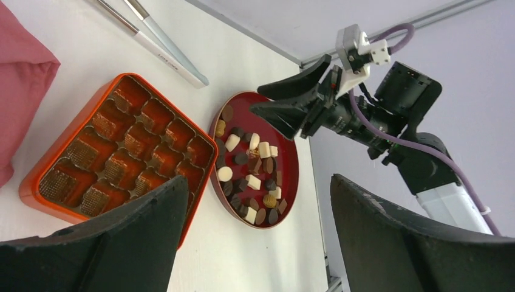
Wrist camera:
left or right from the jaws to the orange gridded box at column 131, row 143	left
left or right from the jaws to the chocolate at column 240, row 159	left
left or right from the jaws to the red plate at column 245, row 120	left
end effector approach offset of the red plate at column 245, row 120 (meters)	0.34
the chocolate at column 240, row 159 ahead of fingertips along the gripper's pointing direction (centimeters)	24
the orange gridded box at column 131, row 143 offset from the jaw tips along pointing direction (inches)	6
